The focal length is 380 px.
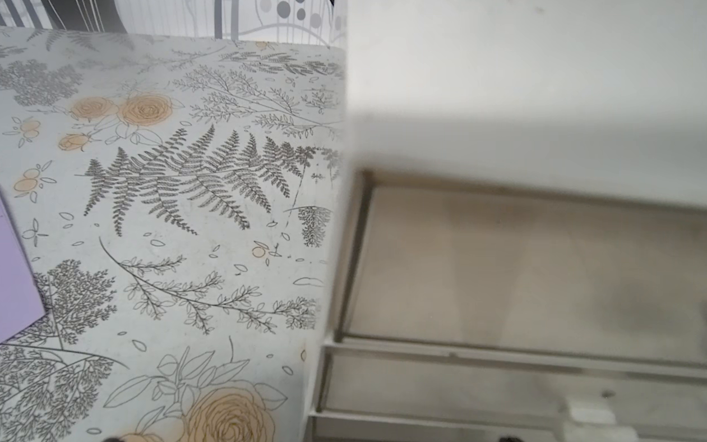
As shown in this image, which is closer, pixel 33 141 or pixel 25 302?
pixel 25 302

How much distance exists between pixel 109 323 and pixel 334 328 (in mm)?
153

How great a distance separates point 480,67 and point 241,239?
17.5 cm

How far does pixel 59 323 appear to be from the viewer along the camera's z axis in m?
0.17

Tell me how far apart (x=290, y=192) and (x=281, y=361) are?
0.363 ft

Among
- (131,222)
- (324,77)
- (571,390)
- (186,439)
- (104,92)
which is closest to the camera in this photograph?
(571,390)

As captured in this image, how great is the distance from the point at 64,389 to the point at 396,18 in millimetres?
188

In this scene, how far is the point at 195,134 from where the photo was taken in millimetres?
274

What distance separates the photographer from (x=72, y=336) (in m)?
0.17

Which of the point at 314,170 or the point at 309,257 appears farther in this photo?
the point at 314,170

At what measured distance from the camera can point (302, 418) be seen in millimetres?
161

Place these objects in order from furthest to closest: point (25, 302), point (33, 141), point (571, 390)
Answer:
point (33, 141) → point (25, 302) → point (571, 390)

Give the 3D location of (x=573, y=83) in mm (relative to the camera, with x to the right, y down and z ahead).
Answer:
(38, -22, 73)

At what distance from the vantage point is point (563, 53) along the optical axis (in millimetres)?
83

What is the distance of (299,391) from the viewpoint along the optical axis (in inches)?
6.64

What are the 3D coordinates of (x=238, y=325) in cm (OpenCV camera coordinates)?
(-5.9, 5.0, 18.4)

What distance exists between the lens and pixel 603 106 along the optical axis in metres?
0.07

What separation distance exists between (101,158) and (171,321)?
136 millimetres

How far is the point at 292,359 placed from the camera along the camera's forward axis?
17.8 cm

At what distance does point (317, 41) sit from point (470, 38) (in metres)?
0.37

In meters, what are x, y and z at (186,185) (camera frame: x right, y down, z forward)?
(-0.112, -0.022, 0.240)

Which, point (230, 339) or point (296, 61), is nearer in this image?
point (230, 339)

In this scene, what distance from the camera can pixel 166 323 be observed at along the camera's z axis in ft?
0.58
